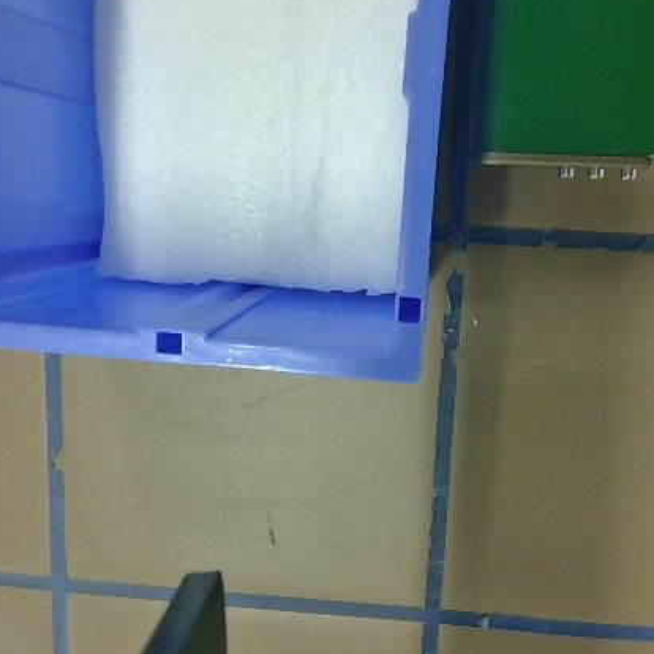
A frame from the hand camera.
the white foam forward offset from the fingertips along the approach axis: 25 centimeters
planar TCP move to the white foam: left: 8 centimeters and up: 15 centimeters
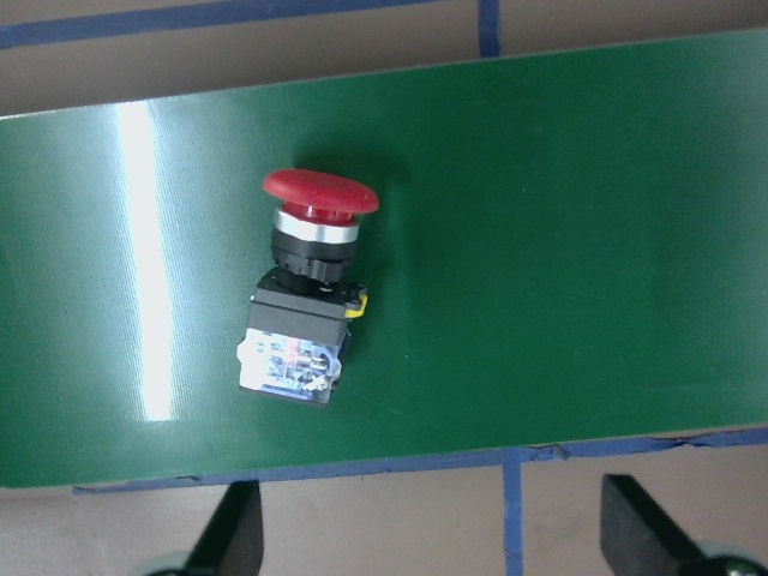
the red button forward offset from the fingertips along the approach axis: 3 centimeters
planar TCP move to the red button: left: 3 centimeters and up: 9 centimeters
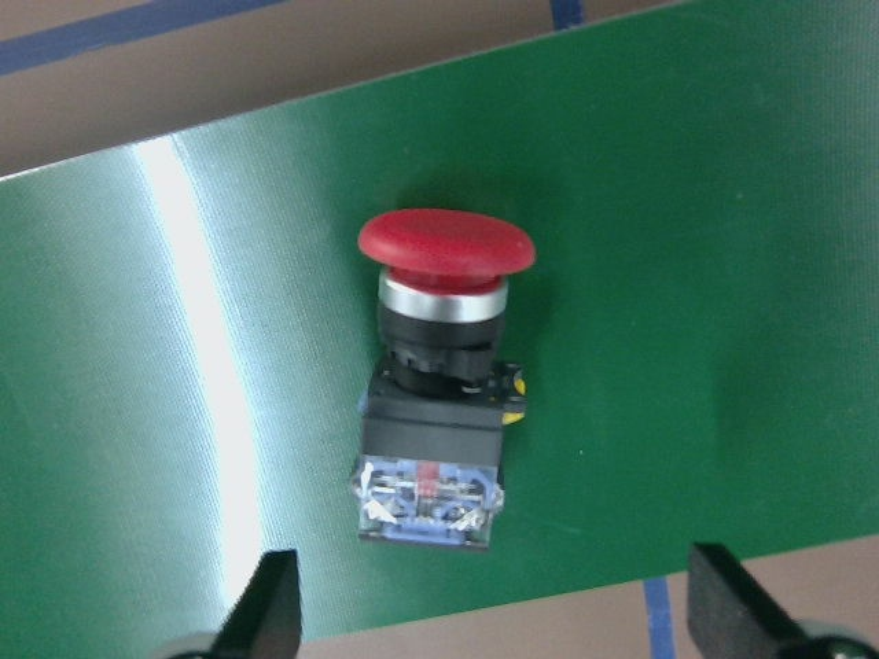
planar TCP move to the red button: left: 1 centimeter and up: 8 centimeters
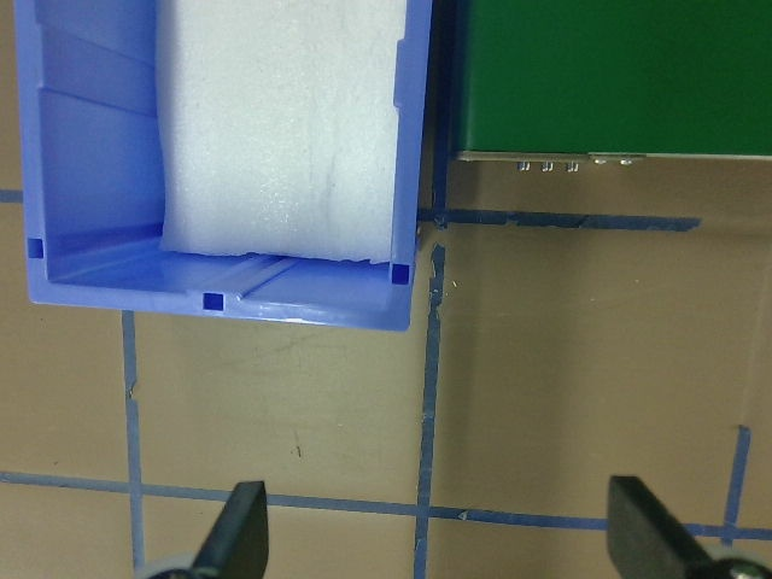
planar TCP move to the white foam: left: 9 centimeters and up: 15 centimeters
